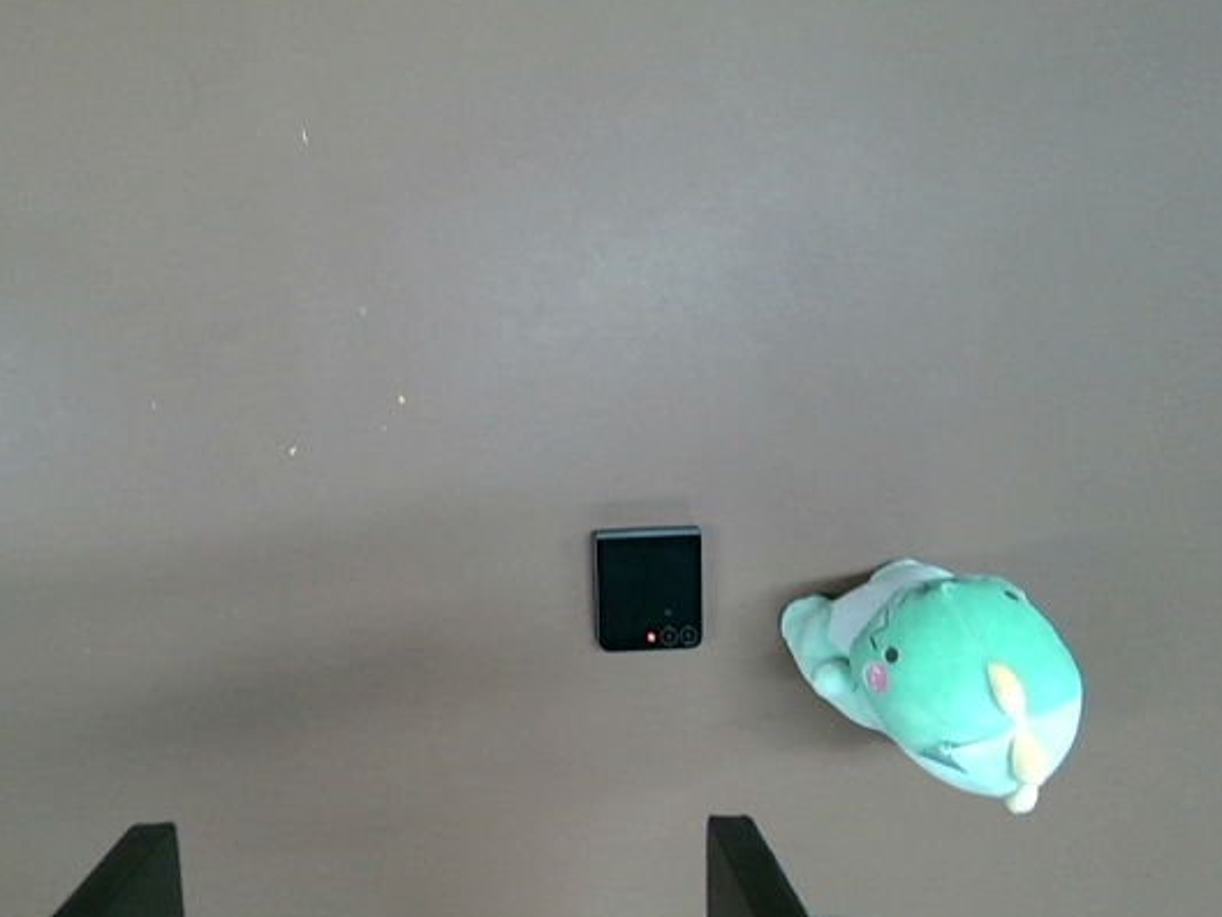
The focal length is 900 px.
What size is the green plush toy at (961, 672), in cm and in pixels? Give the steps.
True span ≈ 15.1 cm
Edges: (847, 593), (1069, 747)
Apparent span = √((1069 - 847)² + (747 - 593)²) = 270 px
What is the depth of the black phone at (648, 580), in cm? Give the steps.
True span ≈ 8.2 cm
Edges: (646, 530), (651, 650)
Apparent span = √((651 - 646)² + (650 - 530)²) = 120 px
Distance = focal length × true span / apparent span = 900 × 8.2 / 120 = 61.5 cm
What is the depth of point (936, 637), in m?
0.446
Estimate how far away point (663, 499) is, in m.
0.602
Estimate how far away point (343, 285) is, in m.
0.586
